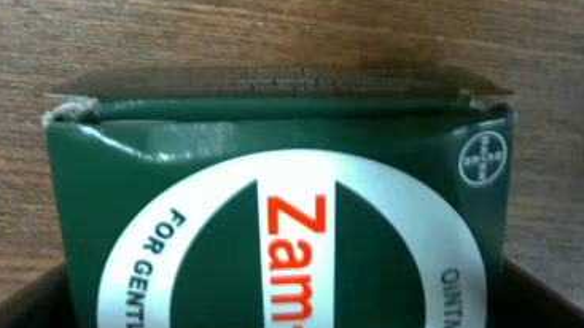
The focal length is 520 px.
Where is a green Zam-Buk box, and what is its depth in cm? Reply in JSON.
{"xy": [282, 195], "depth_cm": 6.8}
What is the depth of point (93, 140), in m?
0.067
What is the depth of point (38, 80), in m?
0.092
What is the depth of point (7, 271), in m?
0.100
